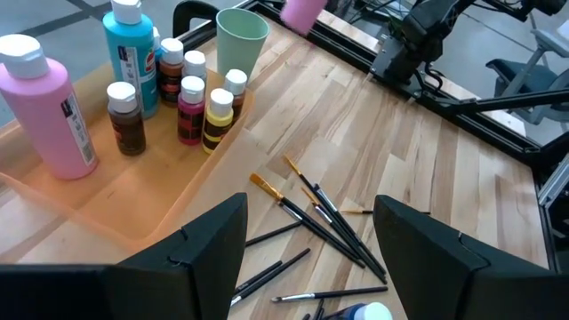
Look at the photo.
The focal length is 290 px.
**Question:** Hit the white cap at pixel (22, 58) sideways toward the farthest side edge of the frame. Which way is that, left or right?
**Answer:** Right.

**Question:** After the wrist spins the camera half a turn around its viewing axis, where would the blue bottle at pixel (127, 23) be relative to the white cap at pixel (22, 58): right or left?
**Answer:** Left.

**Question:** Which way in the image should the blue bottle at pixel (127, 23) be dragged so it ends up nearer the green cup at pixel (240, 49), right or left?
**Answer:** Right.

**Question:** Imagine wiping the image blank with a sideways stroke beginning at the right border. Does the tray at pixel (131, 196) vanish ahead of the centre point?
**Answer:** No.

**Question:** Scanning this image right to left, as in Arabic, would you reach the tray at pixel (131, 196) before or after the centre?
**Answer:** After.

